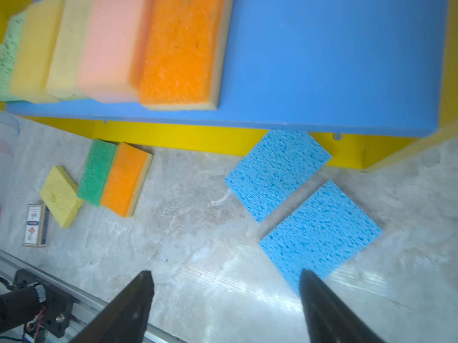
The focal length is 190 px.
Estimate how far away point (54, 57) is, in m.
0.215
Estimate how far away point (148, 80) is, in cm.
15.9
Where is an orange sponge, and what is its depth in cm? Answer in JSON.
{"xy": [180, 82], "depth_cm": 14.6}
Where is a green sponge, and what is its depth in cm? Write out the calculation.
Pixel: (104, 150)
Edges: (87, 201), (105, 142)
Size in the image = sqrt((105 - 87)^2 + (201 - 142)^2) = 62 px
Physical size: about 11.4 cm
Depth = focal length * physical size / size in the image = 190 * 11.4 / 62 = 34.9 cm
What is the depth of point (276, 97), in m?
0.139
